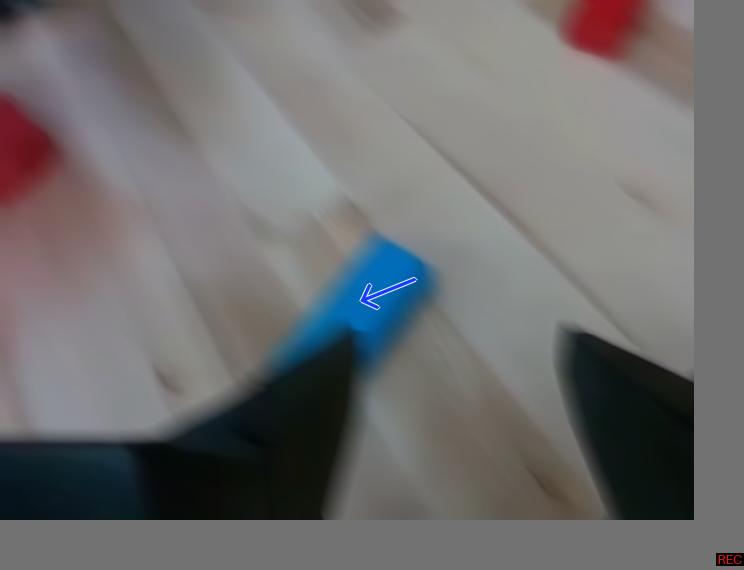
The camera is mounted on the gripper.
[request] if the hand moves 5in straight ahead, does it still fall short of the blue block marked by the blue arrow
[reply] no
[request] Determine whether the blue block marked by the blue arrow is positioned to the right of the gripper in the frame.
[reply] no
